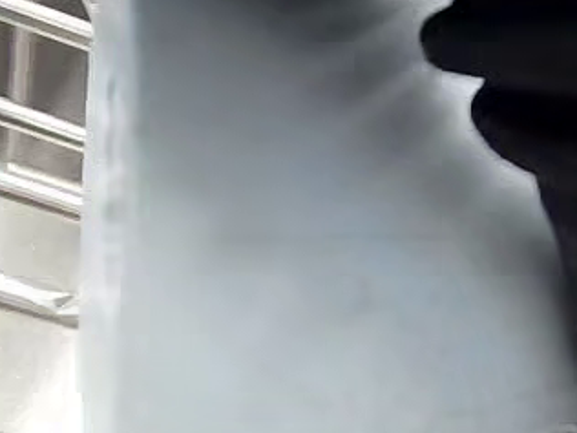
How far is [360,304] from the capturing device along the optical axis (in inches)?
2.72

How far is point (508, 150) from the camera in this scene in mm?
61

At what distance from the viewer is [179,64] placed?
0.232 ft

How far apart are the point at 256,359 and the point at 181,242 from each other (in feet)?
0.052

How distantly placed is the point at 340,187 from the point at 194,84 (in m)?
0.023

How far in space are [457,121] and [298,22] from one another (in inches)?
1.04

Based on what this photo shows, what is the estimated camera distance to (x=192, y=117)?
0.070 m

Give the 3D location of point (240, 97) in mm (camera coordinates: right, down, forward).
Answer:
(-6, -16, 71)

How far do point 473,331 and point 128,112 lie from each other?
2.03 inches

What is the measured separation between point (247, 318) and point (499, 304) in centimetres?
3.3

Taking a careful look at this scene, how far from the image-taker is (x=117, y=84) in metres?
0.071

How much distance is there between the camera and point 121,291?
6.6 cm

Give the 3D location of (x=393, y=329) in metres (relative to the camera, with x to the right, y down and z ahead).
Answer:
(0.013, 0.014, 0.069)

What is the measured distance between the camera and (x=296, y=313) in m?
0.067

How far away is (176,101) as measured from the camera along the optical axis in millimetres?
70

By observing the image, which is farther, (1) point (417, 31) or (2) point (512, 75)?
(1) point (417, 31)

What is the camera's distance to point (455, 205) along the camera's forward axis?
73 millimetres

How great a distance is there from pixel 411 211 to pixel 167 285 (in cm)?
3.2

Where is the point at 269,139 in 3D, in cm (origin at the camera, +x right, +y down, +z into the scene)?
(-0.2, -1.0, 7.1)
